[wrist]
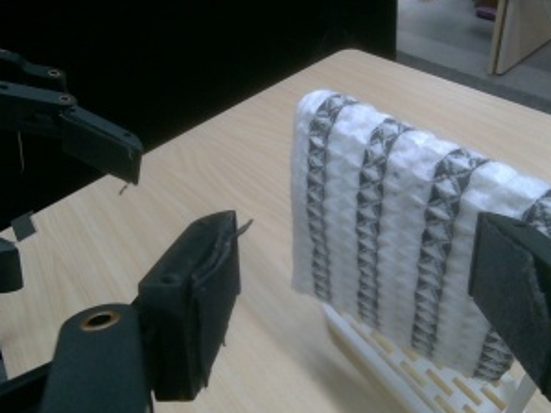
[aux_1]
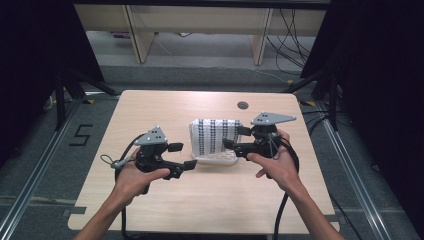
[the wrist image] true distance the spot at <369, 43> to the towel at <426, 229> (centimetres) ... 148
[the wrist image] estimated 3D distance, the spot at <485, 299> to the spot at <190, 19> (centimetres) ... 125
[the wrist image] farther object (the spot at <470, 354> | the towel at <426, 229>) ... spot at <470, 354>
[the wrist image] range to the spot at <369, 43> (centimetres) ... 147
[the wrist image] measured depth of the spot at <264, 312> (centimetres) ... 34
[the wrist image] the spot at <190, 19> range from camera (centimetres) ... 118
